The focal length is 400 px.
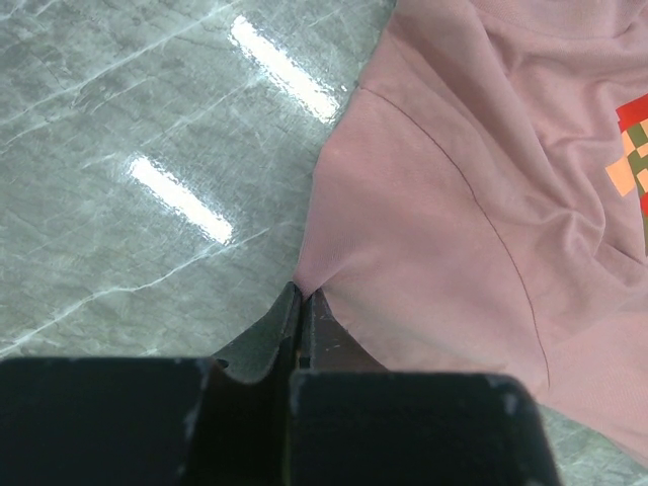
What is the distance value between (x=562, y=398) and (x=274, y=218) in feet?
0.71

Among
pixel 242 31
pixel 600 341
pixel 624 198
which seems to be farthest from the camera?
pixel 600 341

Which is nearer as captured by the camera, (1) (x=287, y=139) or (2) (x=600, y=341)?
(1) (x=287, y=139)

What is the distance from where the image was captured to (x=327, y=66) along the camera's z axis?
0.20m

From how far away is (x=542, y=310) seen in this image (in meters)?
0.23

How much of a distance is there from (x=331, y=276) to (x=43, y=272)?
0.16 metres

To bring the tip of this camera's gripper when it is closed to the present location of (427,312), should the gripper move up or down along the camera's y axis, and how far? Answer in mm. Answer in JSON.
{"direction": "down", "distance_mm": 20}

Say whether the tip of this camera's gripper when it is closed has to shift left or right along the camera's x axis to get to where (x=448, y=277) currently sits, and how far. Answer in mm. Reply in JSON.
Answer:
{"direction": "right", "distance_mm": 77}

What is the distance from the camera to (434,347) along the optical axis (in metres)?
0.23

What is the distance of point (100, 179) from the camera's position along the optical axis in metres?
0.20

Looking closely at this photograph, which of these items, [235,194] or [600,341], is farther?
[600,341]

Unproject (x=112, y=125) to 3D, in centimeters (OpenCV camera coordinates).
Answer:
(-10.6, -6.1, 19.9)

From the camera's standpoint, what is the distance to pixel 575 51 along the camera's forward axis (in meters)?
0.20

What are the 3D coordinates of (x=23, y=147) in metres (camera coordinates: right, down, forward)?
(-0.151, -0.050, 0.198)

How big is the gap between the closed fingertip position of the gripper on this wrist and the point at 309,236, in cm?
6.5

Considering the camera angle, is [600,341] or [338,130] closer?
[338,130]

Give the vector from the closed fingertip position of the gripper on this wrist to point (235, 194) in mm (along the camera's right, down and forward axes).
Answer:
(-41, -45, 64)

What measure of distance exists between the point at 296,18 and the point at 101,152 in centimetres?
11.9

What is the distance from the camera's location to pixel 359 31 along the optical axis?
198 millimetres

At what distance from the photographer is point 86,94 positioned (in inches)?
7.64

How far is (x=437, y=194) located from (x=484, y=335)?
0.287ft

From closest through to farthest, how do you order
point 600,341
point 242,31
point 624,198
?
point 242,31 < point 624,198 < point 600,341

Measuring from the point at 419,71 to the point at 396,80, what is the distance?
1.3 cm

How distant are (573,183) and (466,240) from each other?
66mm

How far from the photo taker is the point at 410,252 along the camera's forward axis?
0.715ft

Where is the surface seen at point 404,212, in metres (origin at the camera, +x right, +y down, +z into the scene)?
(0.044, -0.018, 0.212)

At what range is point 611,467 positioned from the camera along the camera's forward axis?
290 millimetres
